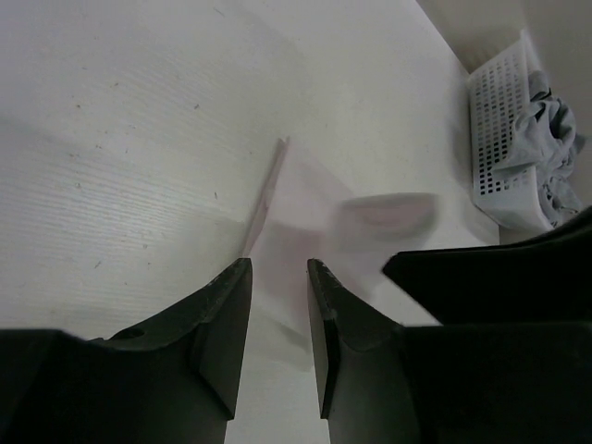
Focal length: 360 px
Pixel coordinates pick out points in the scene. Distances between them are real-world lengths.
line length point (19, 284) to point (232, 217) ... 135 millimeters.
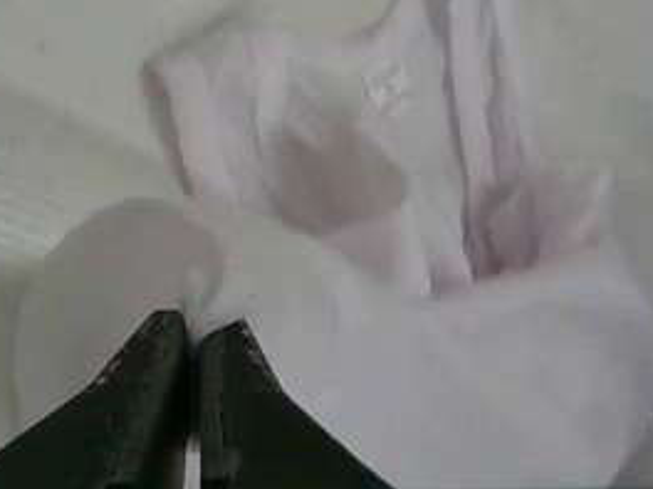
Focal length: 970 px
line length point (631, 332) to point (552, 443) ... 63 millimeters.
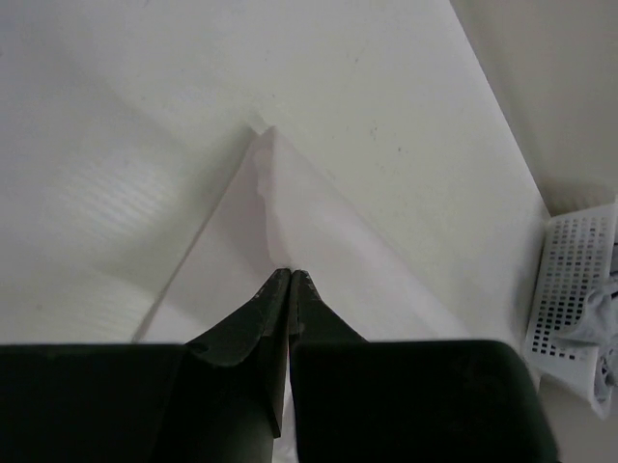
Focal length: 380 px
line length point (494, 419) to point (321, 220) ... 256 millimeters.
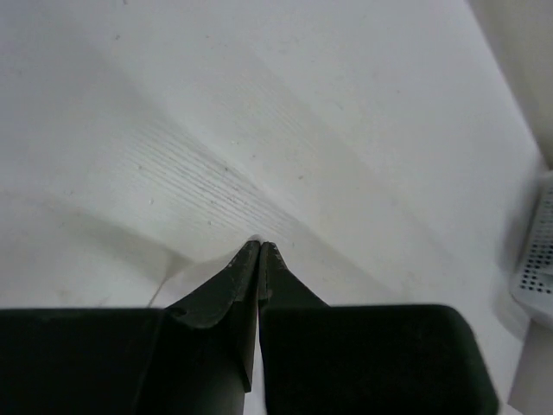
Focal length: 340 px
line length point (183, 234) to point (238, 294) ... 182 millimeters.
